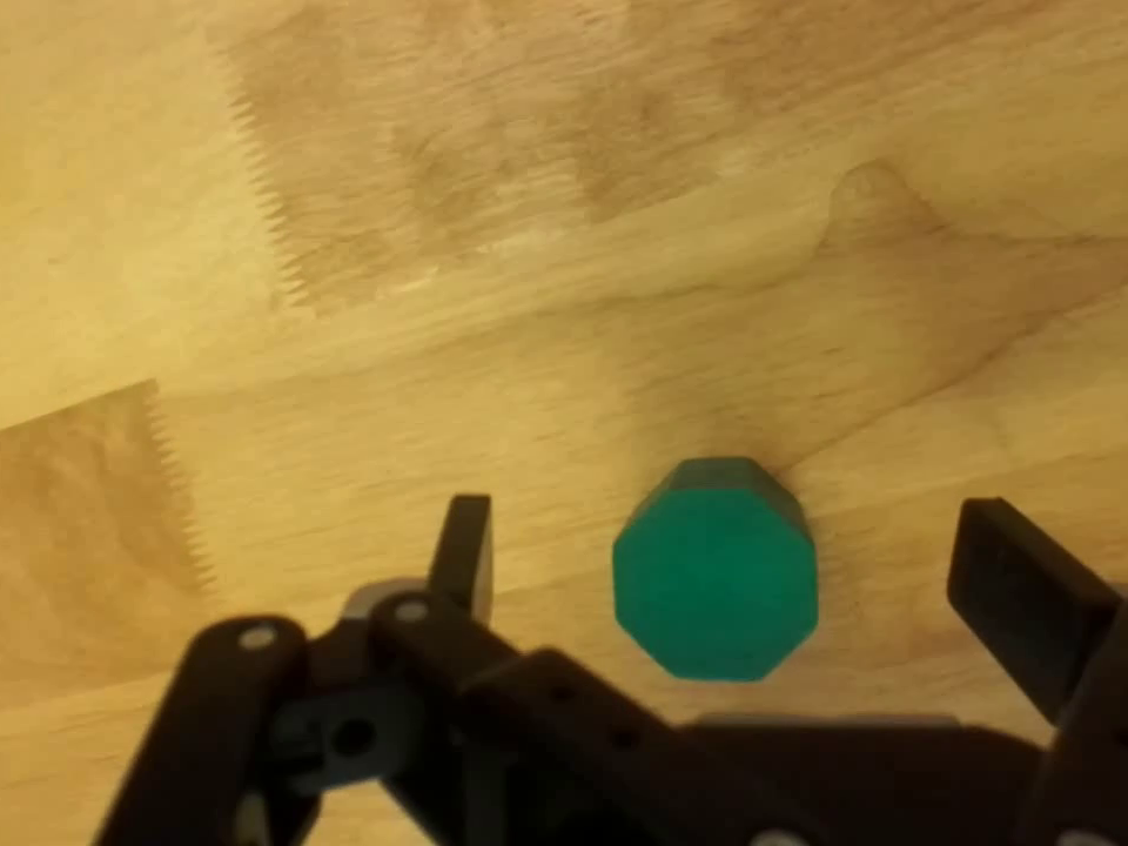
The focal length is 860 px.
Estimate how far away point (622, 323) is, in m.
0.197
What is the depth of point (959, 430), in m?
0.183
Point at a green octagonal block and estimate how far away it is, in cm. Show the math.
Pixel: (714, 554)
Opposite edges: (646, 499), (794, 647)
Apparent span = sqrt((794 - 646)^2 + (647 - 499)^2) = 209 px
Real span: about 3.8 cm
Distance = focal length * real span / apparent span = 860 * 3.8 / 209 = 15.6 cm
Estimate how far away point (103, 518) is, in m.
0.234
